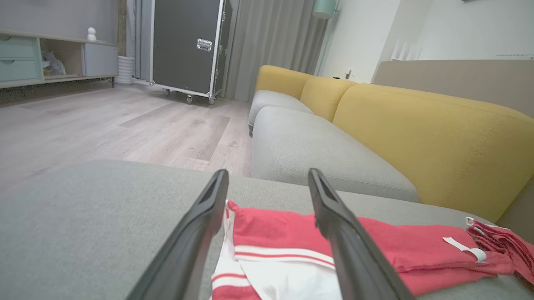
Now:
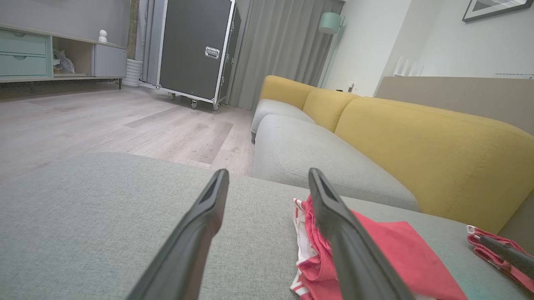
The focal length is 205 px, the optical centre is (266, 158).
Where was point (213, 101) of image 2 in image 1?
[209, 94]
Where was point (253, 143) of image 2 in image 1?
[250, 136]
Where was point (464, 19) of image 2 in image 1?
[463, 0]
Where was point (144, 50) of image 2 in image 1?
[135, 46]
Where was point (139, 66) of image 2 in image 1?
[131, 63]
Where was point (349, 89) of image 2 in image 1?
[347, 76]
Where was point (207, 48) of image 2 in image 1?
[198, 40]
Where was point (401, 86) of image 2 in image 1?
[399, 71]
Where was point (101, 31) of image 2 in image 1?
[89, 29]
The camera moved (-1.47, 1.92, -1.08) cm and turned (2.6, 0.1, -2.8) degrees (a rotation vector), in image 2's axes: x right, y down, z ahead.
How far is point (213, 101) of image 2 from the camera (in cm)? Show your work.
Match in image 1: (209, 94)
Lens distortion: small
Without the rotation = (209, 94) rotated by (-2.6, -0.1, 2.8) degrees = (212, 101)
Parallax in x = 212 - 213 = -1 px, too small to triangulate
Depth by eye ≈ 248.8 cm
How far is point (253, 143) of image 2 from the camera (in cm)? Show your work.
Match in image 1: (250, 136)
Lens distortion: small
Without the rotation = (250, 136) rotated by (-2.6, -0.1, 2.8) degrees = (251, 145)
Parallax in x = 251 - 253 = -2 px, too small to triangulate
Depth by eye ≈ 190.3 cm
